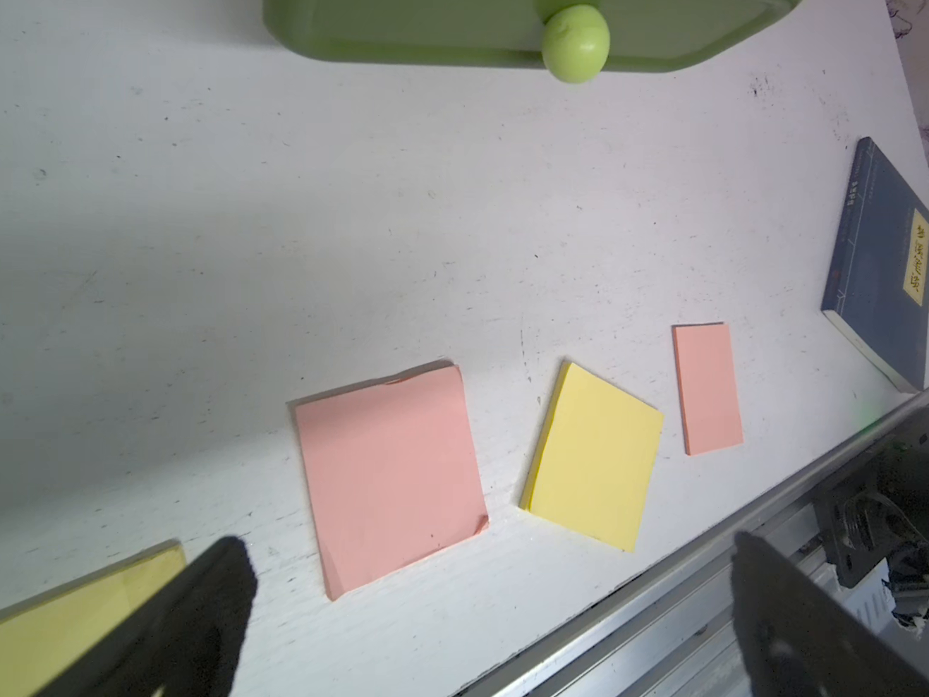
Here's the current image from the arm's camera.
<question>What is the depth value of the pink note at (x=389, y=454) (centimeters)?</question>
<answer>Estimated at 21.5 centimeters.</answer>
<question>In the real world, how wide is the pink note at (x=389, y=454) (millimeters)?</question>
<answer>Around 75 millimeters, I'd say.</answer>
